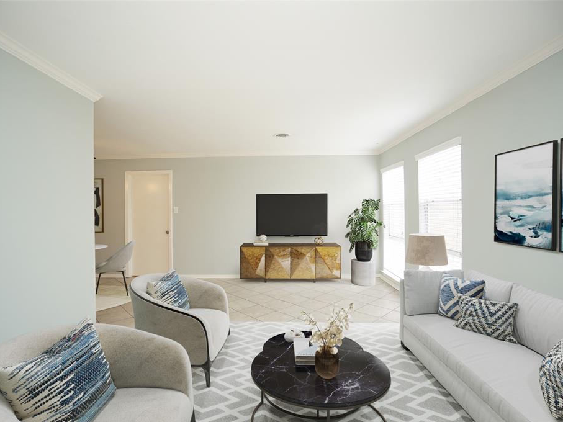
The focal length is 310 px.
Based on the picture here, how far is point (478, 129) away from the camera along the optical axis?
9.98 feet

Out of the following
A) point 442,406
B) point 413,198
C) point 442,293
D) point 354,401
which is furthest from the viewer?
point 413,198

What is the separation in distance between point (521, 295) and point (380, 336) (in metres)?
1.45

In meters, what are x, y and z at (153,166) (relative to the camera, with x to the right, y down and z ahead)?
(-2.64, -0.92, 6.48)

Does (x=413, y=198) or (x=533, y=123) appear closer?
(x=533, y=123)

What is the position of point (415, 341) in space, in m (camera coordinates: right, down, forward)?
(1.15, 1.12, 2.68)

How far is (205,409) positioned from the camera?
2.08 meters

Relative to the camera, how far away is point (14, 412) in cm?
119

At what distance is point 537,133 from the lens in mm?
2356

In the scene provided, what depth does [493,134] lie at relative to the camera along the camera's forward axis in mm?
2826

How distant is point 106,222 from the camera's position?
258 inches

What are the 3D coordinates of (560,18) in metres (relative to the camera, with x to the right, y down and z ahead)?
(1.71, -1.17, 1.90)

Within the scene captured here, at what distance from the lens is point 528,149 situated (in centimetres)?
243

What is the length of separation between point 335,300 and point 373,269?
4.06ft

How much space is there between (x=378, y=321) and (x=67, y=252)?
11.0ft

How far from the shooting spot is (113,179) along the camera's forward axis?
258 inches

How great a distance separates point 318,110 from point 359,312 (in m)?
2.60

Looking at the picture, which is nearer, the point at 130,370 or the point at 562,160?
the point at 130,370

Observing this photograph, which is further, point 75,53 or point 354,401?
point 75,53

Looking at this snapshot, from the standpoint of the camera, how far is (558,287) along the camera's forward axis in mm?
2193

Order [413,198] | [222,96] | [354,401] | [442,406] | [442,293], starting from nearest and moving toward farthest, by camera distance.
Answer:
[354,401] → [442,406] → [442,293] → [222,96] → [413,198]

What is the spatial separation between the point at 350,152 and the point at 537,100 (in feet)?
12.8

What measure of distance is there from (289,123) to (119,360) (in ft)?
10.9
